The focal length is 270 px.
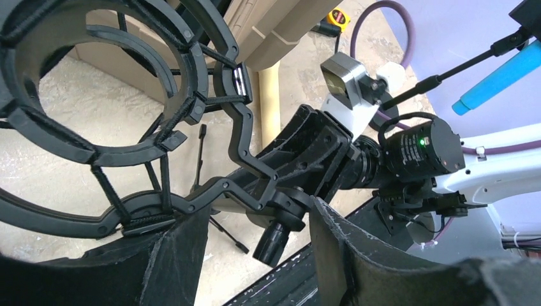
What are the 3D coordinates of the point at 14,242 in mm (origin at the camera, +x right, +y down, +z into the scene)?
(-288, 97, 301)

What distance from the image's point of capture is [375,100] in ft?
0.79

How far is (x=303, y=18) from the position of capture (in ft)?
0.66

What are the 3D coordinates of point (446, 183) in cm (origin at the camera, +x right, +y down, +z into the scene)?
(20.3, 3.3, 32.2)

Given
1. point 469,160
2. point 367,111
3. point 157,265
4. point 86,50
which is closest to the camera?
point 157,265

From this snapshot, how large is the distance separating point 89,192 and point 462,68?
1.995 ft

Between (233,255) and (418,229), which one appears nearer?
(233,255)

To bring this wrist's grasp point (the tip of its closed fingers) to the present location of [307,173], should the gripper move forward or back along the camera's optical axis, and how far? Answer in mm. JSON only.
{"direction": "forward", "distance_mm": 108}

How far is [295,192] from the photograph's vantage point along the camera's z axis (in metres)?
0.25

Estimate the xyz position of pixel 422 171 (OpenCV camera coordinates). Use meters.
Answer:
(0.148, 0.016, 0.272)

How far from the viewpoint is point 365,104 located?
247 millimetres

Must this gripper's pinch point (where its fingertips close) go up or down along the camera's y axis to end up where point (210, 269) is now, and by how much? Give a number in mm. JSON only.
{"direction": "down", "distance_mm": 138}

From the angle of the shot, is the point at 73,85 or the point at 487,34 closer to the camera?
the point at 73,85

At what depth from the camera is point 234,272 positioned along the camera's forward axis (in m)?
0.40

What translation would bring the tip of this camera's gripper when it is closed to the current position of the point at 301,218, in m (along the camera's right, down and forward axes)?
(0.031, 0.031, 0.093)

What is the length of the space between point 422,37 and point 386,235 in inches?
21.06

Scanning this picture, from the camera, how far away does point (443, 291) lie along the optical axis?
39 mm

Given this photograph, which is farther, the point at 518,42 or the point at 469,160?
the point at 518,42

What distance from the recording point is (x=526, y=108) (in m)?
0.60

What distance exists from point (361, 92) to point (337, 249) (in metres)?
0.19

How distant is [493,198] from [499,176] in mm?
142

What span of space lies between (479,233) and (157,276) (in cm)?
82.8

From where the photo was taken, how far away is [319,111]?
27.8cm

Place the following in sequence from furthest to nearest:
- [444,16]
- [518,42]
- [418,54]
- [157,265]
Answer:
[418,54] > [444,16] > [518,42] > [157,265]

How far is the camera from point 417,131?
27.0 cm

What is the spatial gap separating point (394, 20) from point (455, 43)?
0.574 feet

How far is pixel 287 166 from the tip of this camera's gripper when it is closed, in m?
0.12
